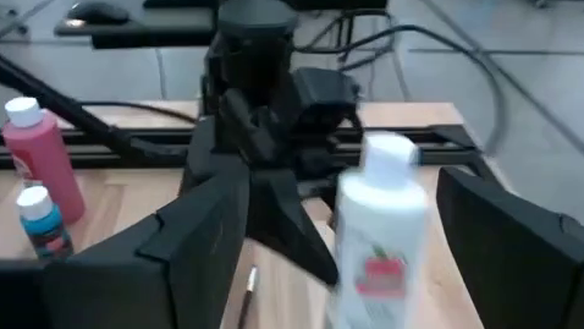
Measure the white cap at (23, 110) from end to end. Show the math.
Real size: about 3.1 cm
Endpoints: (17, 98), (31, 125)
Size in pixels = sqrt((31 - 17)^2 + (125 - 98)^2) = 30 px
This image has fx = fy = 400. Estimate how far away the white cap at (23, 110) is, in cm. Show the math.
Depth = focal length * real size / size in pixels = 400 * 3.1 / 30 = 41.3 cm
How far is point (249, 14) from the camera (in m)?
0.31
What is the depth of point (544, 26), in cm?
372.0
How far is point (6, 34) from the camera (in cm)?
277.5
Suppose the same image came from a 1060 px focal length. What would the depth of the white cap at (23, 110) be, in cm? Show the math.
Depth = focal length * real size / size in pixels = 1060 * 3.1 / 30 = 109.5 cm
